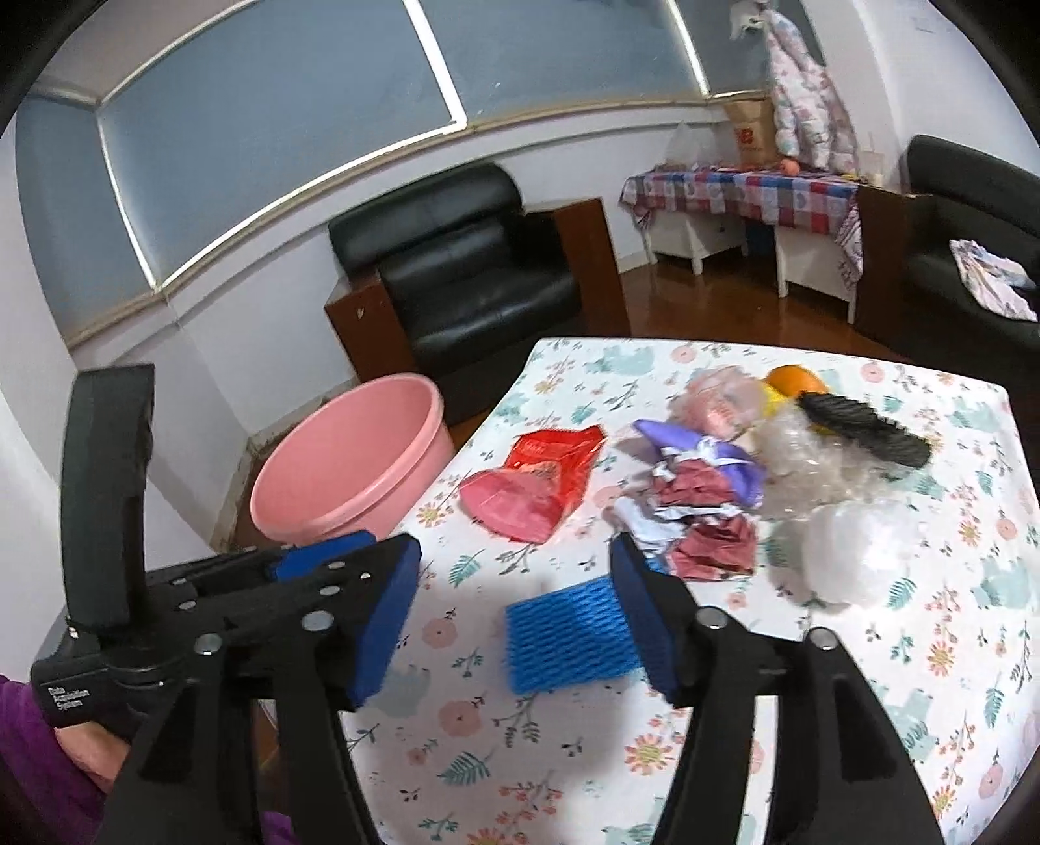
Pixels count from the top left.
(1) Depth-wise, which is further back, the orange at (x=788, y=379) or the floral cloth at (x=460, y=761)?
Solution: The orange
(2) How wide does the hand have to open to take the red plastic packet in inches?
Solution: Approx. 3.8 inches
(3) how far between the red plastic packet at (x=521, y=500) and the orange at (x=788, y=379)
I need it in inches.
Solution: Approx. 8.7 inches
